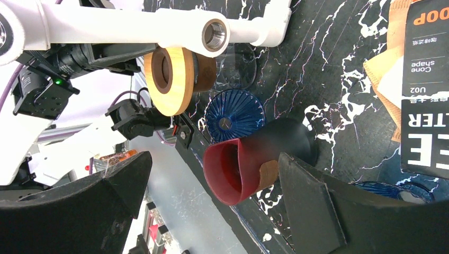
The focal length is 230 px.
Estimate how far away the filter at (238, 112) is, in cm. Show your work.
True span ≈ 10.1 cm
Edge pixels: (206, 120), (262, 107)
Apparent span = √((262 - 206)² + (120 - 107)²) = 57 px
Distance = focal length × true span / apparent span = 230 × 10.1 / 57 = 40.8 cm
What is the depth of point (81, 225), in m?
0.08
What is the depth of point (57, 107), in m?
0.38
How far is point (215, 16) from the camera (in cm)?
19.4
